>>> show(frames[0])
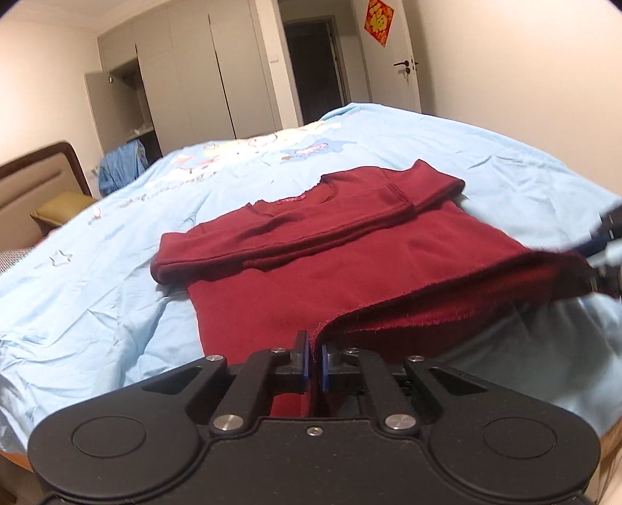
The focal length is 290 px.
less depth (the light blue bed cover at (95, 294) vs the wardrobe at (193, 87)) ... the light blue bed cover
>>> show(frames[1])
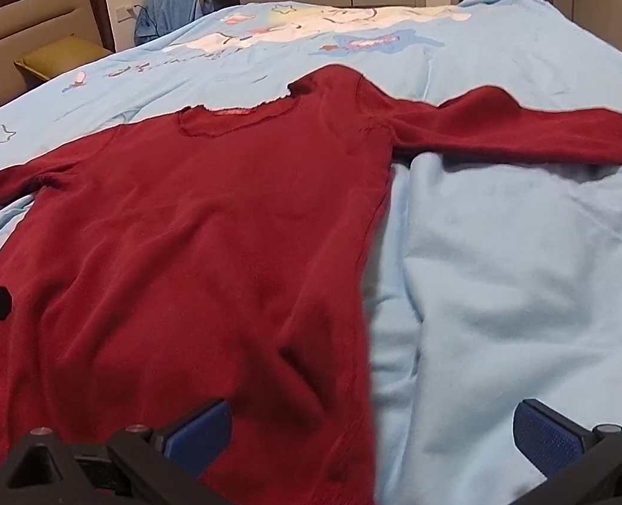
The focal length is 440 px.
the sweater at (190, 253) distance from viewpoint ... 0.3 metres
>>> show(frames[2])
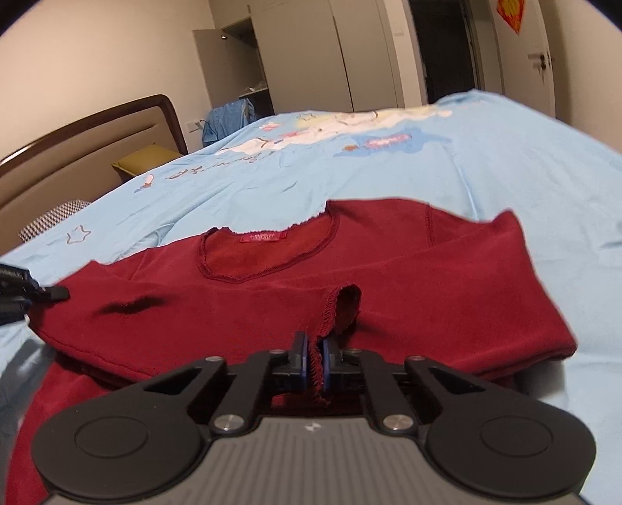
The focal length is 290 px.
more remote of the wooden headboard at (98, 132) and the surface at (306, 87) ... the surface at (306, 87)
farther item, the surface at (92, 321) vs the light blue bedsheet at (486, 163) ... the light blue bedsheet at (486, 163)
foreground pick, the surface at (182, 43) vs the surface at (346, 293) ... the surface at (346, 293)
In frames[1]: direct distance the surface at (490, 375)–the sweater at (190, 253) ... 0.2 metres
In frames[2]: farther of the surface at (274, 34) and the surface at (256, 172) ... the surface at (274, 34)
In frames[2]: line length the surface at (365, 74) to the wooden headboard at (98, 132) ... 2.2 metres
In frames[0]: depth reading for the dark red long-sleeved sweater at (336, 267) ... 0.3 metres
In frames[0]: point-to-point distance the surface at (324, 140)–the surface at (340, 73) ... 3.6 metres
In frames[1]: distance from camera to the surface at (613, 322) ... 0.2 metres
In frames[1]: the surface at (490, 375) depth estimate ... 0.2 metres
